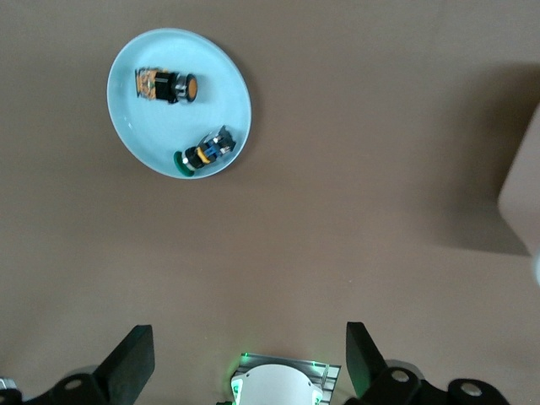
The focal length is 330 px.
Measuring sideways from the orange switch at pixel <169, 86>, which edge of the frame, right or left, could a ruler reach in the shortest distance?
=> left
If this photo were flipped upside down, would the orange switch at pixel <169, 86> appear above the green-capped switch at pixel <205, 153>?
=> no
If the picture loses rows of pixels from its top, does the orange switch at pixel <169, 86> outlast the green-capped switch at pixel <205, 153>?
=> no
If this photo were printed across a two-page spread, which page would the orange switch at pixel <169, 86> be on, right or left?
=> left
